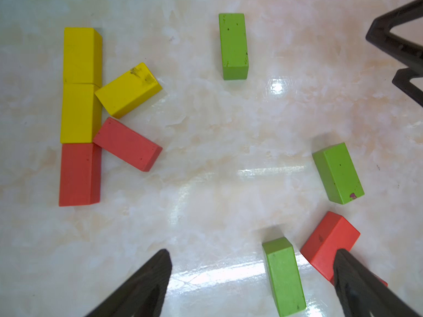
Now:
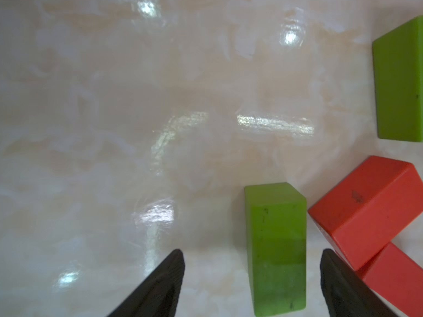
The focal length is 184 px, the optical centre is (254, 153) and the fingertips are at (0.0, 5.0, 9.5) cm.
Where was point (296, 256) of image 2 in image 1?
[294, 277]
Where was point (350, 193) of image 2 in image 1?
[318, 236]
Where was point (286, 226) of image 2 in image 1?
[285, 261]
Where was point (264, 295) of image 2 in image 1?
[282, 303]
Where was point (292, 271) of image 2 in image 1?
[293, 286]
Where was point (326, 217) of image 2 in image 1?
[307, 252]
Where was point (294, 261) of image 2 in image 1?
[294, 280]
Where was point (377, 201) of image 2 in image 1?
[329, 240]
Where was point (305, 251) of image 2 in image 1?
[298, 274]
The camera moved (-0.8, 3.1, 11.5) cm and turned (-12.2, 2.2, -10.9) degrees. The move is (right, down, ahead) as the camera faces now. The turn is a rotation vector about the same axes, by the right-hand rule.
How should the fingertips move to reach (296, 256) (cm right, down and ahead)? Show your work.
Same point in image 1: (294, 277)
Lens distortion: small, but non-square pixels can throw off triangulation
Depth ≈ 9.2 cm
Right of the camera ≈ 2.1 cm
Down from the camera ≈ 4.8 cm
From the fingertips = (right, down, depth) - fingertips = (2.1, 4.8, 9.2) - (0.0, 5.0, 9.5) = (2.1, -0.2, -0.3) cm
Between the fingers? maybe
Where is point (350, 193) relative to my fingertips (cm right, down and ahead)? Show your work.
Same point in image 1: (318, 236)
Lens distortion: small
With the camera's turn undone = (318, 236) rotated by (12.2, -2.2, 10.9) degrees = (294, 201)
Shift in x = 294 - 350 = -56 px
Pixels from centre = 294 - 254 = 40 px
Depth = (focal length × move right - pixels from centre × move ahead) / shift = (184 × (-0.8) - 40 × 11.5) / (-56) = (-147.2 - 460) / (-56) = -607.2 / (-56) = 10.8 cm
Right of the camera ≈ 5.6 cm
Down from the camera ≈ 2.2 cm
From the fingertips = (right, down, depth) - fingertips = (5.6, 2.2, 10.8) - (0.0, 5.0, 9.5) = (5.6, -2.8, 1.3) cm
Between the fingers? no
